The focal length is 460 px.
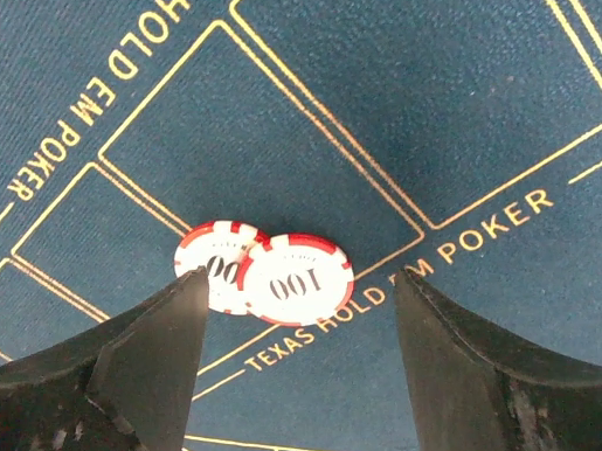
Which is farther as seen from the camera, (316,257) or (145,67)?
(316,257)

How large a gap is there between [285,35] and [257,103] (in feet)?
0.067

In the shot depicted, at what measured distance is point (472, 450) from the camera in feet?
0.238

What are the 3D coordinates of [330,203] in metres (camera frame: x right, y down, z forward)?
(0.009, -0.007, 0.145)

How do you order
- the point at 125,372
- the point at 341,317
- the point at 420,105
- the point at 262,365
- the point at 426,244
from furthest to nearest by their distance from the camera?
the point at 262,365 → the point at 341,317 → the point at 426,244 → the point at 420,105 → the point at 125,372

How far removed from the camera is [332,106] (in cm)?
12.7

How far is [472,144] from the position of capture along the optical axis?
12.7 centimetres

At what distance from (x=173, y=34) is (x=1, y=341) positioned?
167mm

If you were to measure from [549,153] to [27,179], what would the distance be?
0.164 meters

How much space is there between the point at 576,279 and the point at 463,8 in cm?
9.7

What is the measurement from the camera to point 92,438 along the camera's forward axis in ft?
0.248

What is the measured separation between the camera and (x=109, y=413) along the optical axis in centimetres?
8.1

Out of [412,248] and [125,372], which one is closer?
[125,372]

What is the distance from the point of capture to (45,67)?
0.431 feet

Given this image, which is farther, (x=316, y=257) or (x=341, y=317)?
(x=341, y=317)

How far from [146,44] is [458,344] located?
0.354 ft

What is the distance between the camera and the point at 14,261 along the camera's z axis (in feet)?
0.582

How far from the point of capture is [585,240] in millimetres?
140

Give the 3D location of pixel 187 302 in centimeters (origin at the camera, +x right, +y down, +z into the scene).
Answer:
(-3.1, 2.1, 12.8)

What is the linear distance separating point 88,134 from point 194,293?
59 millimetres

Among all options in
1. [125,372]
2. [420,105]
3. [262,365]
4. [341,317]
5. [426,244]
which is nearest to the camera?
[125,372]

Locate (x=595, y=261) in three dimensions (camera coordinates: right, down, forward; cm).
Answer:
(9.5, 1.2, 14.4)

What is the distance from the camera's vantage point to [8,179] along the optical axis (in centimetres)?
15.6
